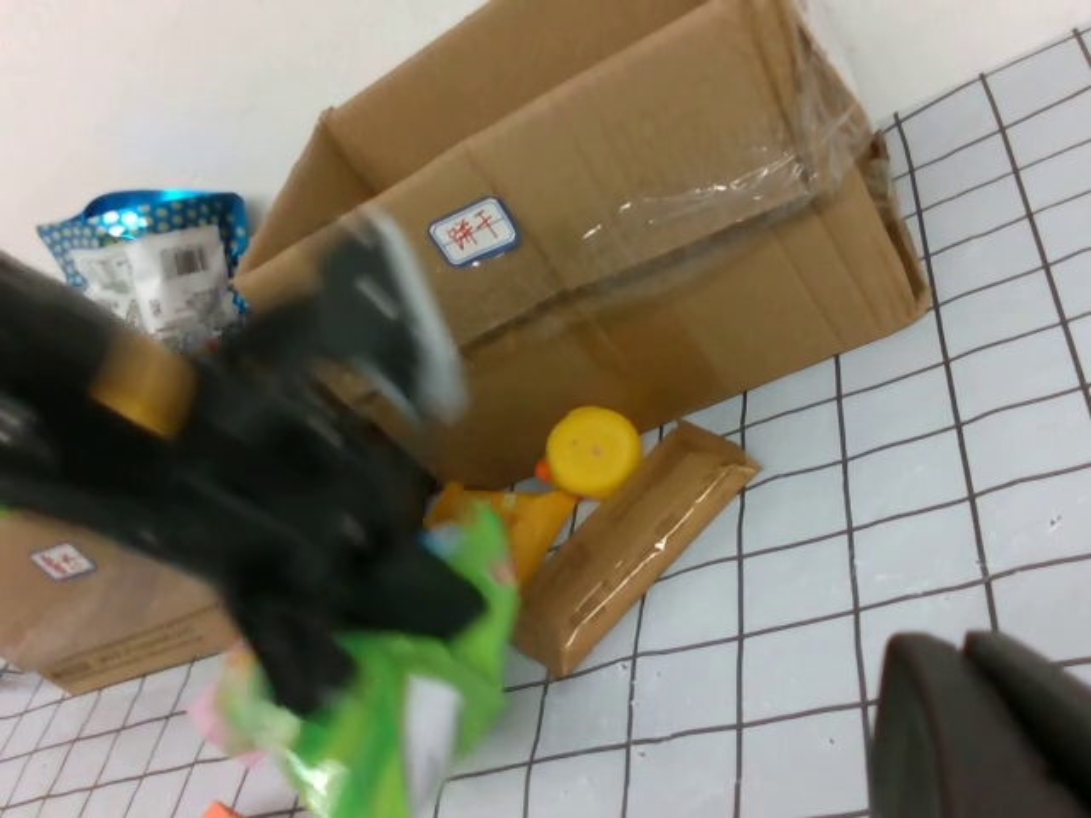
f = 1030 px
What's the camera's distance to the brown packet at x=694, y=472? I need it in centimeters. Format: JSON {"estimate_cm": 48.1}
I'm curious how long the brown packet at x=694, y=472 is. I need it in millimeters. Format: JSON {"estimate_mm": 136}
